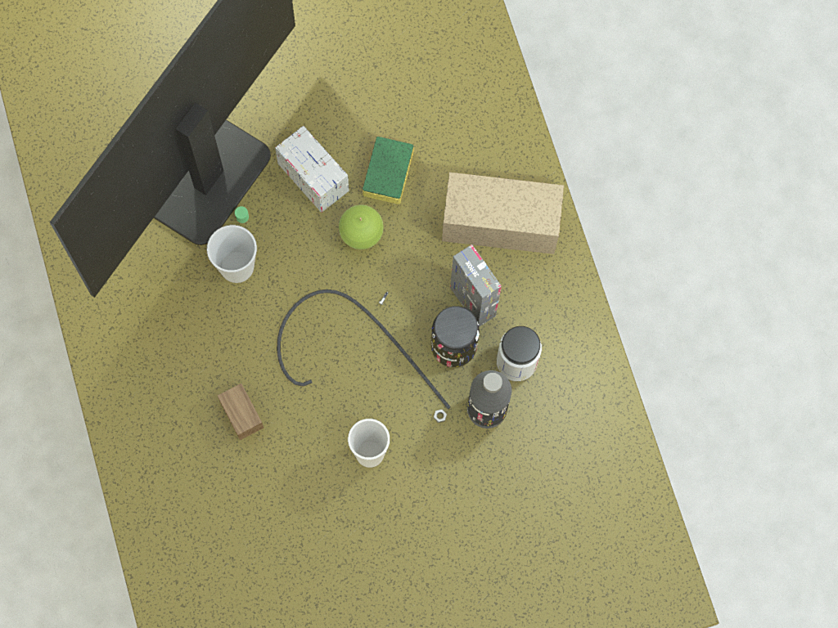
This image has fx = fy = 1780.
need distance point (151, 394) to the jar at (454, 336)
Options: 1.06 m | 1.51 m | 0.53 m | 0.75 m
0.53 m
Range to the monitor at (178, 145)?
Options: 2.91 m | 5.56 m | 1.53 m
2.91 m
Which of these two is further from the camera: the sponge at (388, 170), point (581, 201)?
Options: point (581, 201) | the sponge at (388, 170)
point (581, 201)
How far away does point (382, 165) sit from the point where this was shot?
Options: 5.69 m | 3.10 m
3.10 m
does point (515, 593) exceed 2 m in distance from the camera
Options: Yes | No
Yes
Compute the depth of the jar at (454, 336) in camera coordinates.
Options: 1.55 m | 0.83 m | 2.93 m | 5.51 m
2.93 m
